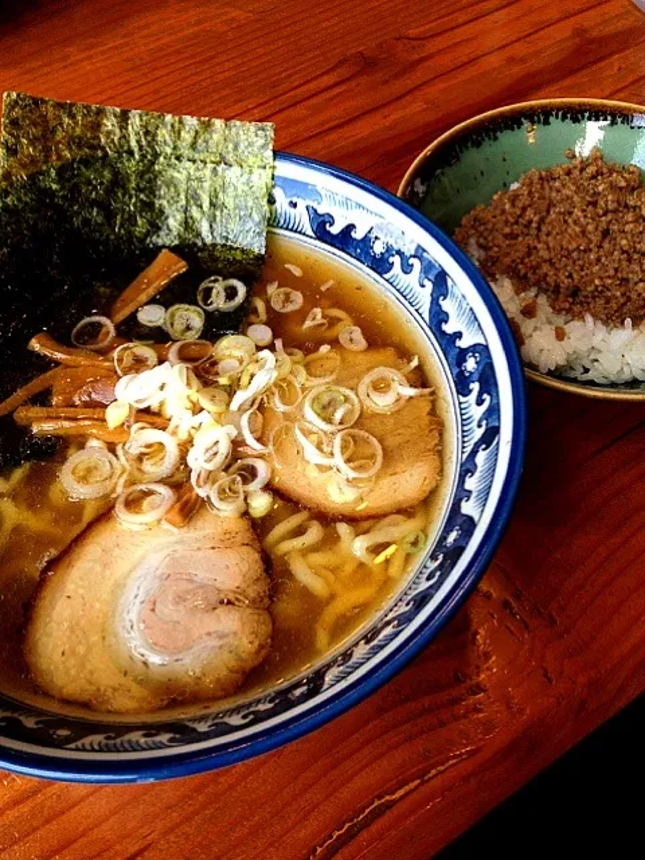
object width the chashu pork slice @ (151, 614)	80 mm
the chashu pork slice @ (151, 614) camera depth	390 mm
